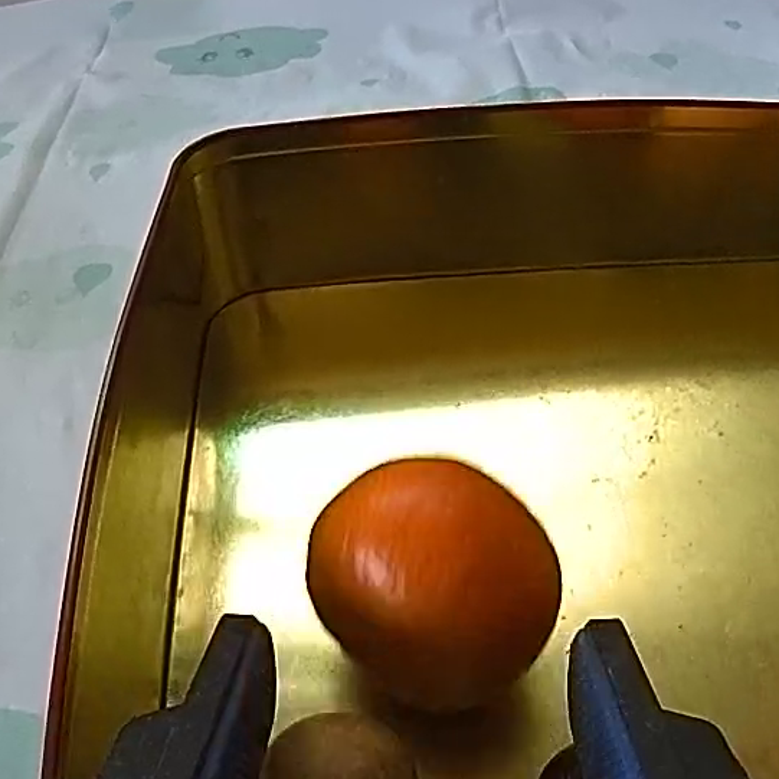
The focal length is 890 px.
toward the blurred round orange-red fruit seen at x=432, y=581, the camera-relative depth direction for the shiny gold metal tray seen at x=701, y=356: closer
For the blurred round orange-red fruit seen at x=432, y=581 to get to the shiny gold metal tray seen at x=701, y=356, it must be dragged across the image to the right.
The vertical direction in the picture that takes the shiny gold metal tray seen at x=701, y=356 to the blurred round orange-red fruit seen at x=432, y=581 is down.
